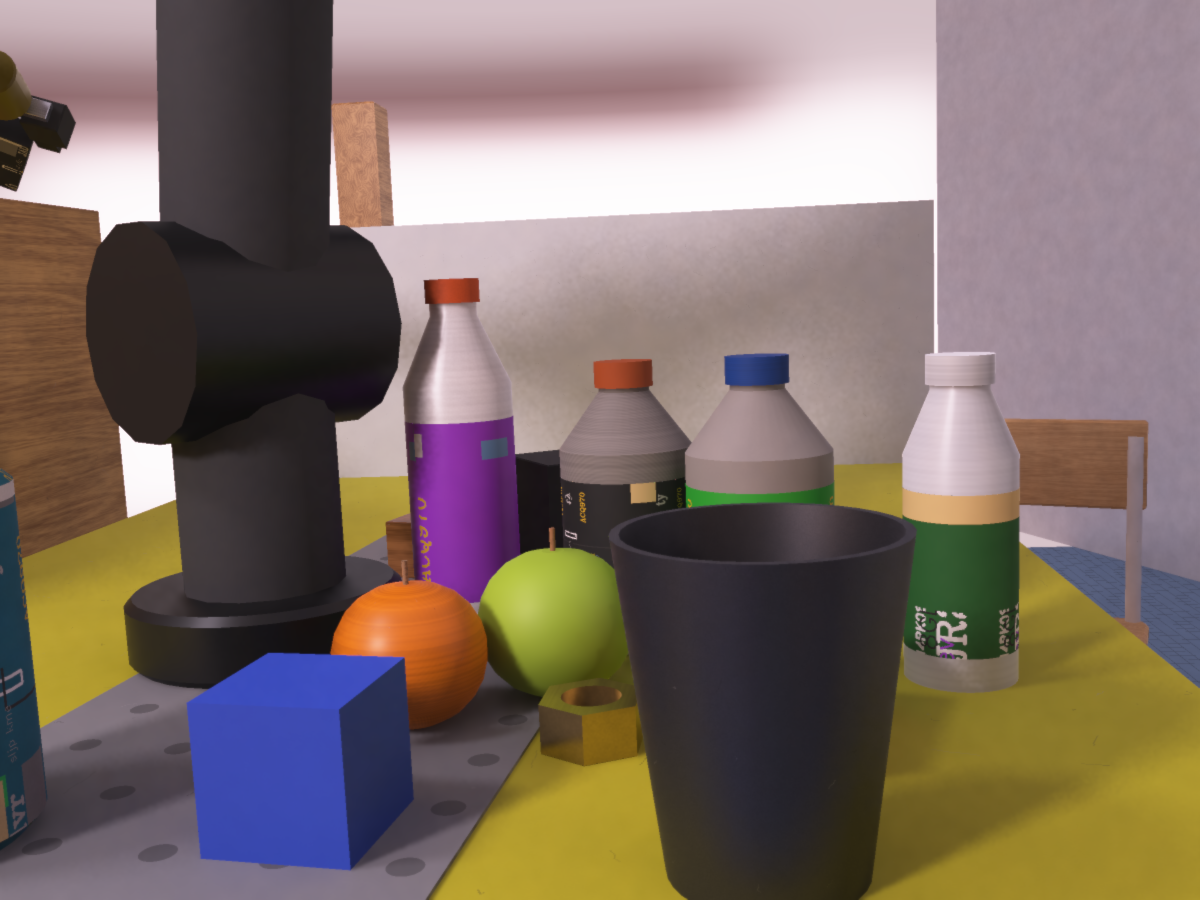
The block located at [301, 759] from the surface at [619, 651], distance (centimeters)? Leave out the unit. 17.4
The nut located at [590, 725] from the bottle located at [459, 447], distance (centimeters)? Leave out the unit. 21.8
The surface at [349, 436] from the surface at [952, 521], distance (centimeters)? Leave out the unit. 83.7
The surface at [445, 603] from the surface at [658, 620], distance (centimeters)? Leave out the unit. 17.6
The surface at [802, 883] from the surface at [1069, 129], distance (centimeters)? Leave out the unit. 500.3
